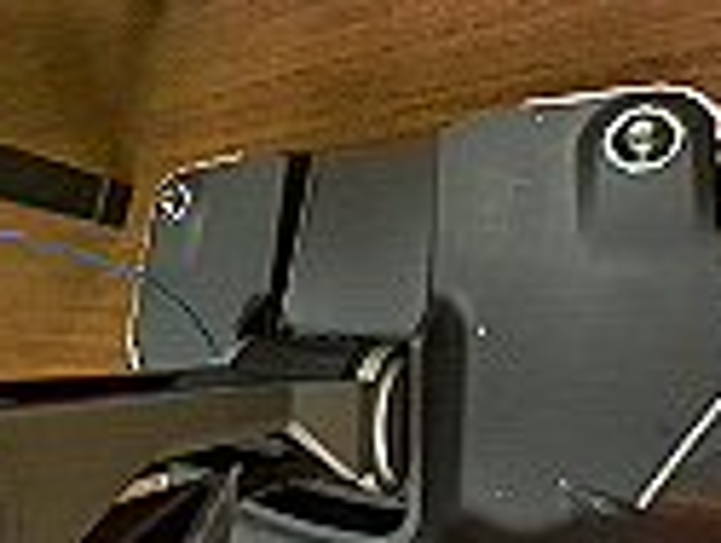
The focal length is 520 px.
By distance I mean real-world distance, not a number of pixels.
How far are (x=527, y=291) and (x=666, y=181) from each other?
5.39 inches

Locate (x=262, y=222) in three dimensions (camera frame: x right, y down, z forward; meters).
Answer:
(-0.119, -0.060, 0.622)

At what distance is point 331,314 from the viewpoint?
1.910 feet

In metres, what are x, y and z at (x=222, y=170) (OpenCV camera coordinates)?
(-0.182, -0.133, 0.673)

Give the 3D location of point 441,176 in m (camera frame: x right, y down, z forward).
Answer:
(0.079, -0.095, 0.526)

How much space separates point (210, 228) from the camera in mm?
660

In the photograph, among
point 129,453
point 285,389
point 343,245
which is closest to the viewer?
point 129,453

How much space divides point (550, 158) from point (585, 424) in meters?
0.229

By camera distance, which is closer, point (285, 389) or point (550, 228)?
point (285, 389)

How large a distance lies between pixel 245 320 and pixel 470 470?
0.938 ft

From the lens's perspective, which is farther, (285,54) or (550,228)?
(285,54)

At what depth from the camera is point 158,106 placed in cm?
99.3

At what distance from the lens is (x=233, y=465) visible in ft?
1.294

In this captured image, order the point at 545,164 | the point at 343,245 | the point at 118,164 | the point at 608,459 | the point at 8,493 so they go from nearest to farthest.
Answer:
1. the point at 8,493
2. the point at 608,459
3. the point at 545,164
4. the point at 343,245
5. the point at 118,164

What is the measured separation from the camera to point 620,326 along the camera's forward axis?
0.436 m

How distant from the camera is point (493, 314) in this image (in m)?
0.472

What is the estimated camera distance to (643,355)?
42.4 centimetres

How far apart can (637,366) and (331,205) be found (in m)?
0.360

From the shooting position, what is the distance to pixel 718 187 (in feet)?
1.401

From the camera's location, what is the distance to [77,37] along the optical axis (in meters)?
1.130

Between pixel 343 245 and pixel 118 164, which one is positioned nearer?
pixel 343 245

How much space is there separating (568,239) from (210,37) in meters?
0.781

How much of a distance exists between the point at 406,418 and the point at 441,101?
470 mm
